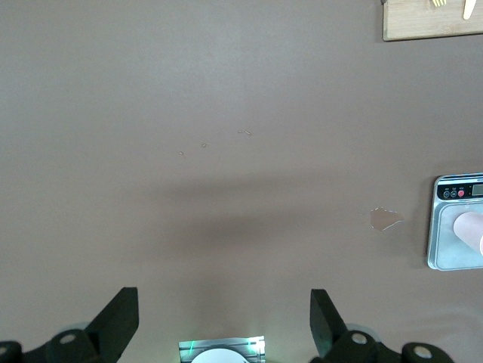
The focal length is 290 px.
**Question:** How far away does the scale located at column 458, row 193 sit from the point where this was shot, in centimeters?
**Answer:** 57.1cm.

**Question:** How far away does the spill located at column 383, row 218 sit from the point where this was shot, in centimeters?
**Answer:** 60.2cm.

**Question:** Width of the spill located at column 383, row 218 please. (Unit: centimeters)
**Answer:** 5.4cm.

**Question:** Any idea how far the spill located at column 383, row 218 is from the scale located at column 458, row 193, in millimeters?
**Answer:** 149mm.

